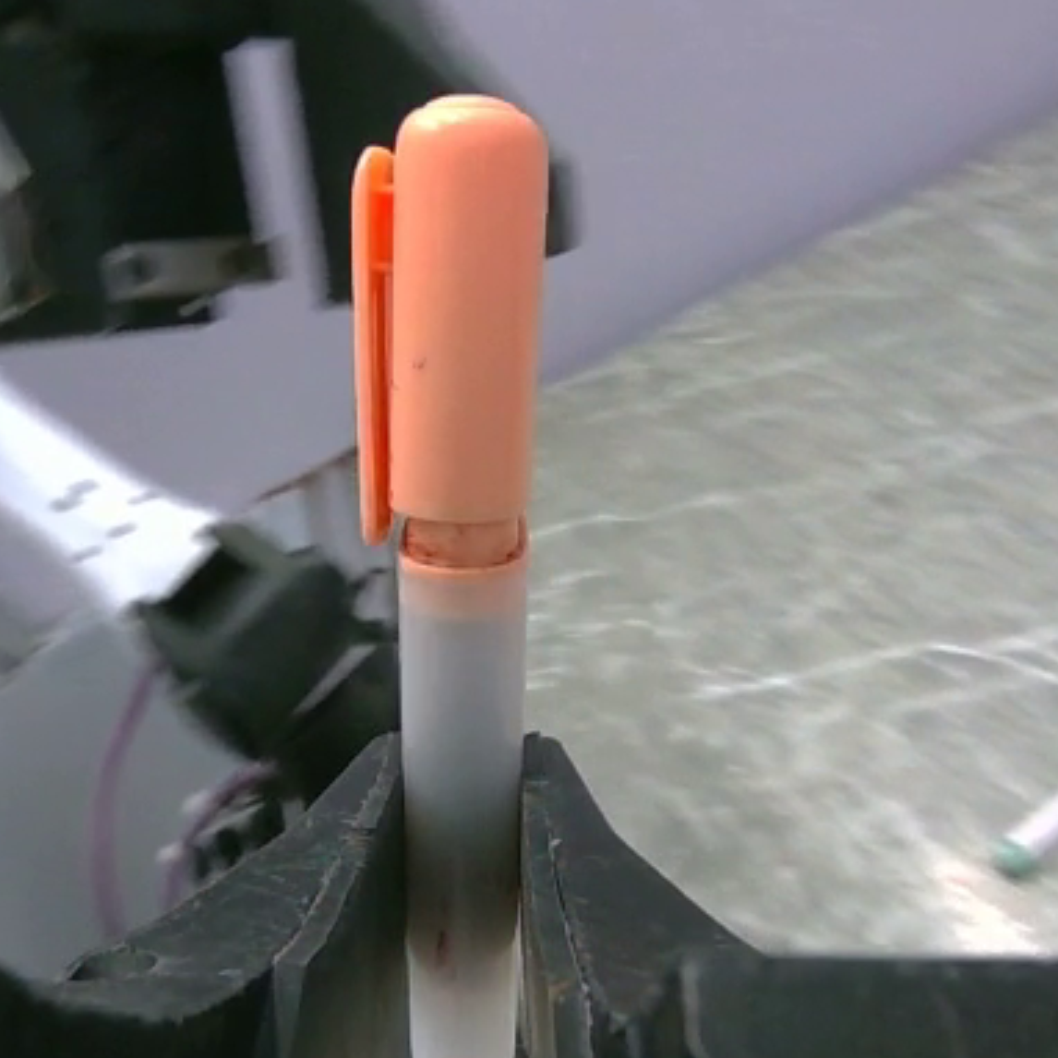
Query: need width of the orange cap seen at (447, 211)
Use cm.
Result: 1.9 centimeters
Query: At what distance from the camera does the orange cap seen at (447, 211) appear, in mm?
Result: 103 millimeters
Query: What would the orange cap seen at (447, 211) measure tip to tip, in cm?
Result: 4.0 centimeters
